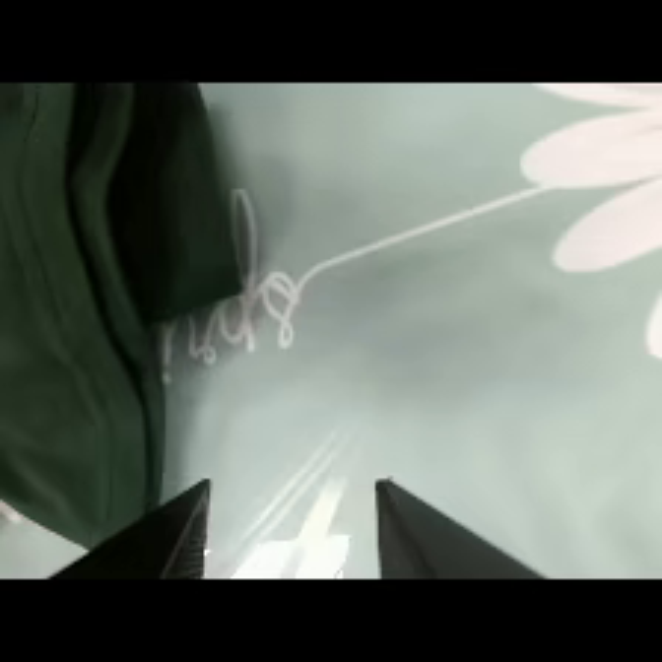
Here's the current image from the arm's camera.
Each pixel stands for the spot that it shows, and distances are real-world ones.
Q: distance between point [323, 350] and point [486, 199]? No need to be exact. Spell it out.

Sixty-three millimetres

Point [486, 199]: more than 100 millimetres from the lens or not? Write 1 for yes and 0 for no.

1

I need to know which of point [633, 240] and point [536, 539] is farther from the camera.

Point [536, 539]

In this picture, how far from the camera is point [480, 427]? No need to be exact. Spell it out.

One hundred eighty-seven millimetres

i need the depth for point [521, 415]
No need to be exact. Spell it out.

One hundred eighty-one millimetres

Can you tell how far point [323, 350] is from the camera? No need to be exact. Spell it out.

One hundred ninety-nine millimetres

